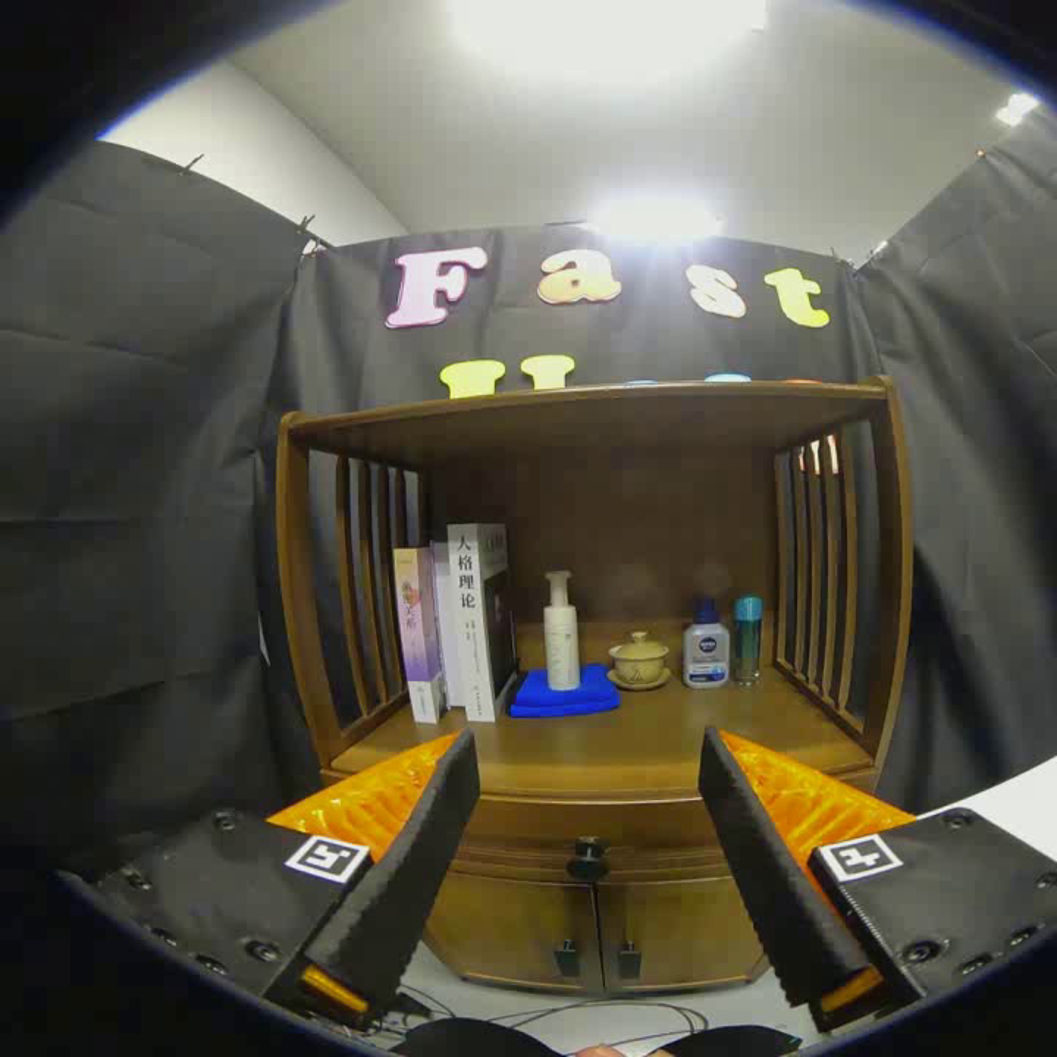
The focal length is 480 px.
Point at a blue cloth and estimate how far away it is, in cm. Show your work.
Pixel: (538, 702)
Edge pixels: (515, 695), (613, 686)
Size in the image = √((613 - 515)² + (695 - 686)²) = 98 px
True size ≈ 12.5 cm
Distance = focal length · true size / size in the image = 480 · 12.5 / 98 = 61.2 cm
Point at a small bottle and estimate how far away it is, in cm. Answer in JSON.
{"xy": [708, 640], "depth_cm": 62.6}
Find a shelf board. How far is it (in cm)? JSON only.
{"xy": [740, 416], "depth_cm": 45.2}
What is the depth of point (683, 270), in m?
1.356
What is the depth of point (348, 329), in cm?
119.9
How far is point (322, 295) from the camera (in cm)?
117.0
